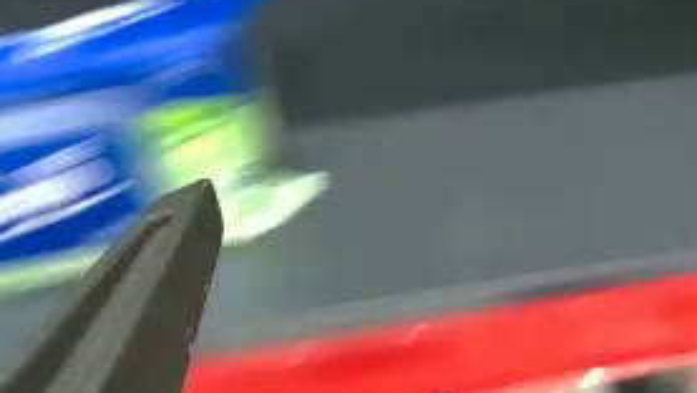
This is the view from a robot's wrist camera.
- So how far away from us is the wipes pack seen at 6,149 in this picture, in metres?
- 0.333m
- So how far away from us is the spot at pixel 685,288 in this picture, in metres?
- 0.333m
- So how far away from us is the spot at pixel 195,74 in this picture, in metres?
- 0.327m
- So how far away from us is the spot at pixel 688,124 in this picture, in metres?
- 0.410m
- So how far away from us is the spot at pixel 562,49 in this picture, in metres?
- 0.484m
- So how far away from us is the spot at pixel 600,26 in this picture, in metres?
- 0.498m
